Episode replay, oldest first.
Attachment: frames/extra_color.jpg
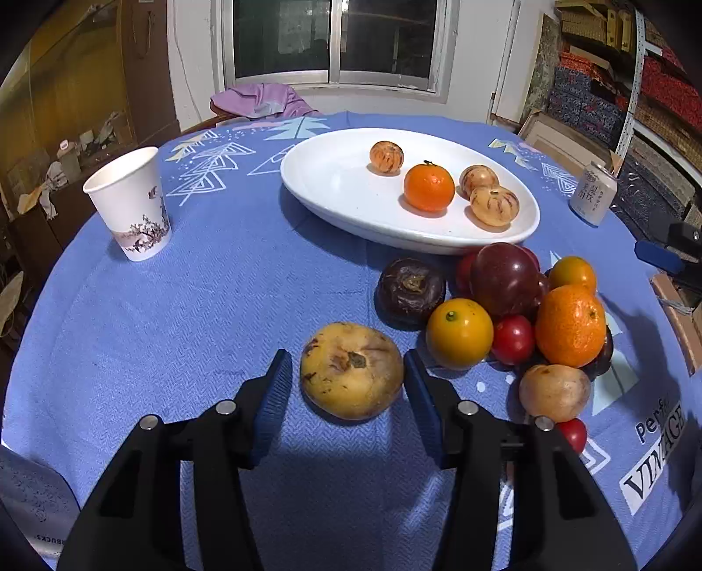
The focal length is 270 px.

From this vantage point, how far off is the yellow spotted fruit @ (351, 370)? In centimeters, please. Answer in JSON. {"result_cm": 10.2}
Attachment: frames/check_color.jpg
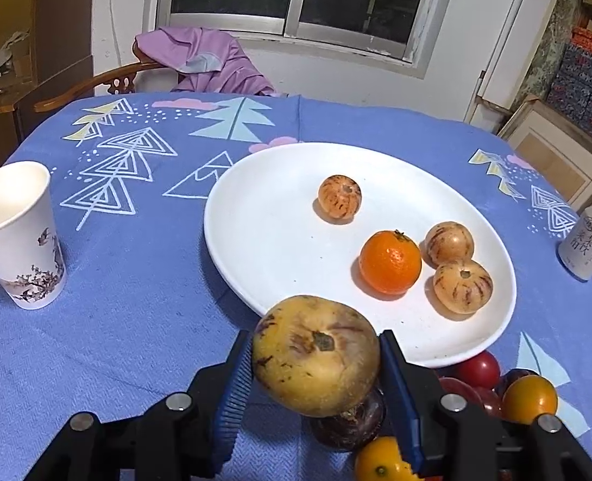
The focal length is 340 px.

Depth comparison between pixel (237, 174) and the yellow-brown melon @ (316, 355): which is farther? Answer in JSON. {"result": "pixel (237, 174)"}
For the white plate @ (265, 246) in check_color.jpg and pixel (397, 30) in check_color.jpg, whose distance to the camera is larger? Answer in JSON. {"result": "pixel (397, 30) in check_color.jpg"}
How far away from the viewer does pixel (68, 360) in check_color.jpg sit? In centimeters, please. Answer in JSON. {"result_cm": 16.3}
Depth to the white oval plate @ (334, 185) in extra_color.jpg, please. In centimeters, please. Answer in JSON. {"result_cm": 25.1}
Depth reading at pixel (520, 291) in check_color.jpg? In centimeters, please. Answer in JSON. {"result_cm": 27.7}
